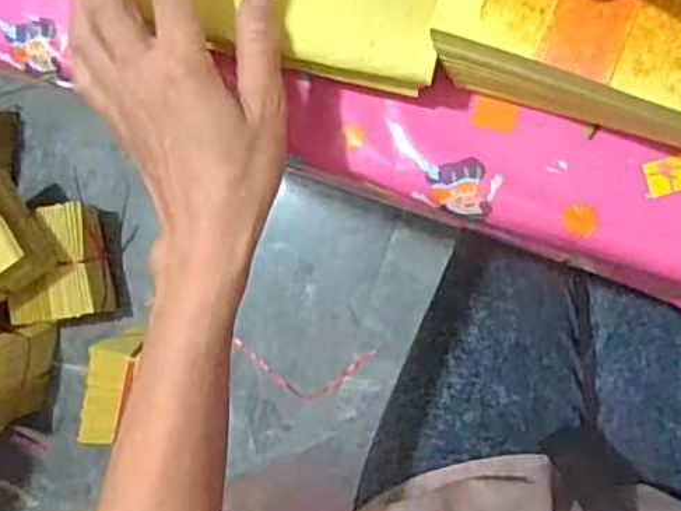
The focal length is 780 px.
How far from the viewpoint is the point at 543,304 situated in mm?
640

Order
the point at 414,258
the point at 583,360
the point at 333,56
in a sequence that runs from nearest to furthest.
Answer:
the point at 333,56 < the point at 583,360 < the point at 414,258

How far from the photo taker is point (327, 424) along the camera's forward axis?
3.898 feet

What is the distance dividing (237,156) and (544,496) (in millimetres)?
288

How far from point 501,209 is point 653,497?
0.227 m

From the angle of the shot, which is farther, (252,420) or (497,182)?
(252,420)

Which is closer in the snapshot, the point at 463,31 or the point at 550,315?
the point at 463,31

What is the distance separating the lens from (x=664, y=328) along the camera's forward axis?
59.5cm

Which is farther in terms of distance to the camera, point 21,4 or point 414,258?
point 414,258

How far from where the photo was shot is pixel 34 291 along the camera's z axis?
1.104 metres

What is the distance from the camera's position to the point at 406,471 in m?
0.582

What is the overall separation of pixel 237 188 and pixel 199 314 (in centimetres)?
5.6

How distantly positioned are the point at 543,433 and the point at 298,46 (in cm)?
36.2

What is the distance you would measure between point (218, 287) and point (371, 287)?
83.7cm

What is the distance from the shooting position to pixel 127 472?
340 millimetres

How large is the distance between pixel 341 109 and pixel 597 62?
0.144 metres

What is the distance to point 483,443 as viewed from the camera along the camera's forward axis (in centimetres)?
57.8

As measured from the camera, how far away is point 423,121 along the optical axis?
408mm

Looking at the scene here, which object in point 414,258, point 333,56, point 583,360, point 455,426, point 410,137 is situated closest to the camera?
point 333,56

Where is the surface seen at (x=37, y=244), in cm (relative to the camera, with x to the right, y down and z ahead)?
(-42.8, -1.6, 109.9)

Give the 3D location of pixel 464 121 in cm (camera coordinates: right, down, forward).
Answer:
(6.5, -7.0, 40.5)

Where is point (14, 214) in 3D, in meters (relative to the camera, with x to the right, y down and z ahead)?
(-0.440, -0.055, 1.048)

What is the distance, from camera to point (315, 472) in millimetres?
862
